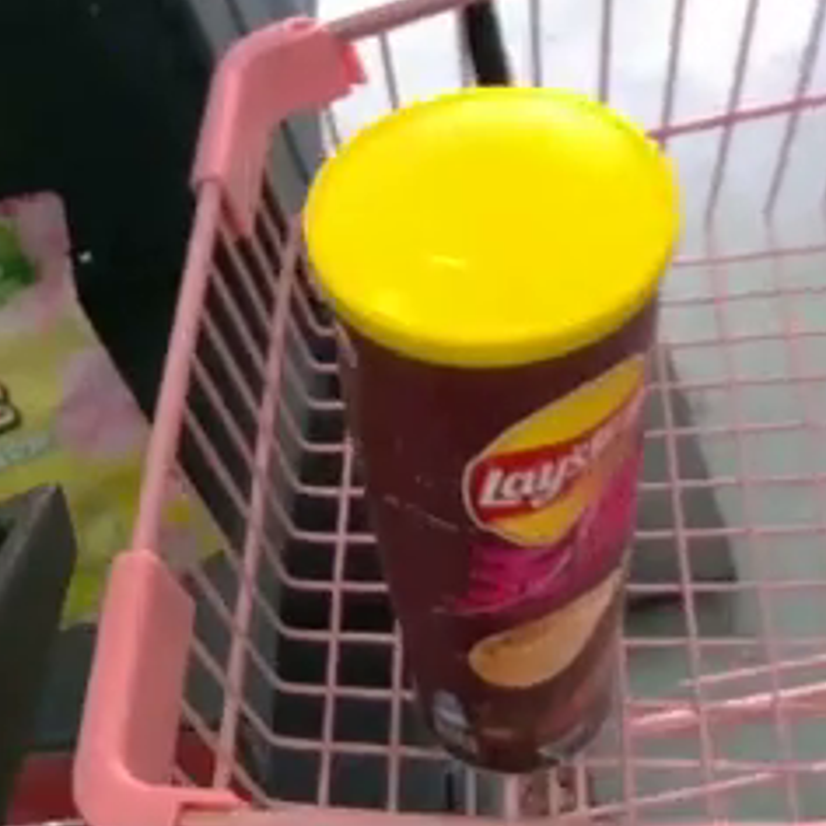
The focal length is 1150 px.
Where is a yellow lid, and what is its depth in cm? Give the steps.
Location: (495, 201)
Endpoints: (306, 227), (677, 227)
Size in the image = 677 - 306 = 371 px
Actual size ≈ 6.8 cm
Depth = focal length · actual size / size in the image = 1150 · 6.8 / 371 = 21.1 cm
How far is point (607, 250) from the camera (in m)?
0.205
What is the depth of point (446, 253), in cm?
20.8
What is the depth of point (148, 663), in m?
0.284
